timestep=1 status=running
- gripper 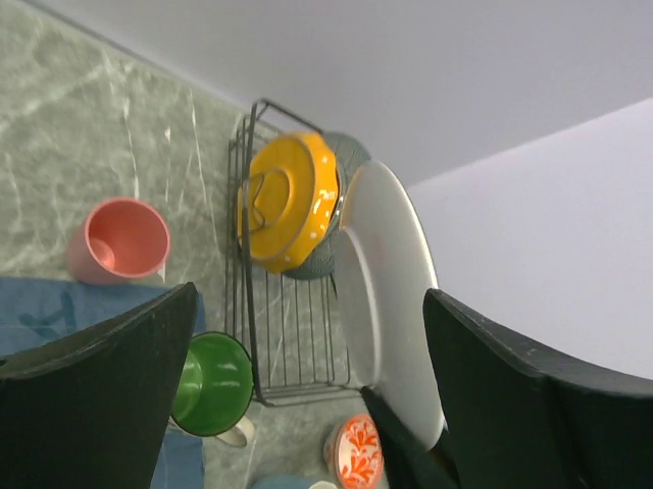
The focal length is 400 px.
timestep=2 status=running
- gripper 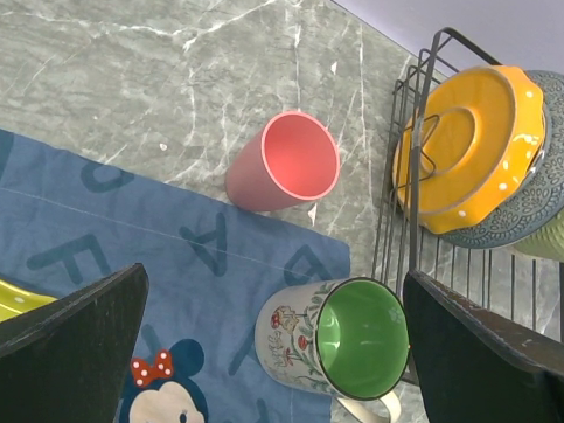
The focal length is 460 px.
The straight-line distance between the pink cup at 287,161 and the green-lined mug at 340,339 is 7.4 inches.
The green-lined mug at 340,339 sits 18.2 inches from the camera.
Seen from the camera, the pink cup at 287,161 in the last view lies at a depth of 17.6 inches.
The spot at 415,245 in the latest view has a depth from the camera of 18.1 inches.
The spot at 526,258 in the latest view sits 27.9 inches from the camera.
